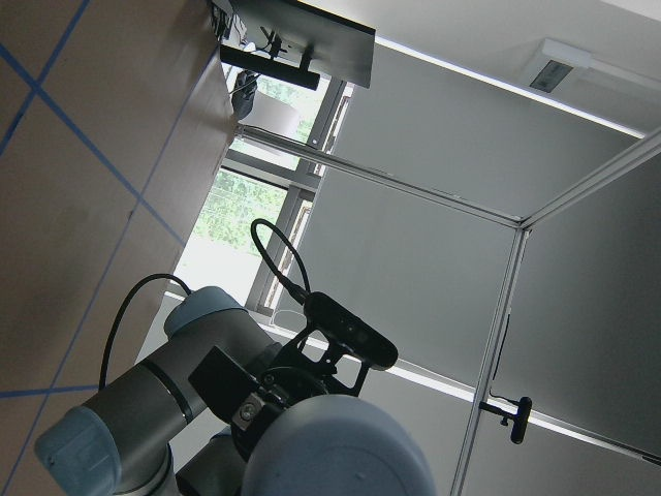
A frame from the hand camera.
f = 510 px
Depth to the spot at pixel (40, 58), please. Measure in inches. Roughly 23.2 in from the viewpoint.
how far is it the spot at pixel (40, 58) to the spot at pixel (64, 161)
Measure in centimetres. 15.2 cm
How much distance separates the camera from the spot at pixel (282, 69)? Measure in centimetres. It's 127.4 cm away.
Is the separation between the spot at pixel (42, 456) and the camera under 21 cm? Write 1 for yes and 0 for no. 0
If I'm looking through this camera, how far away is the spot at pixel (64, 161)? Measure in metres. The depth is 0.695 m.
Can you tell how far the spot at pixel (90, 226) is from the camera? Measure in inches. Its depth is about 32.2 in.
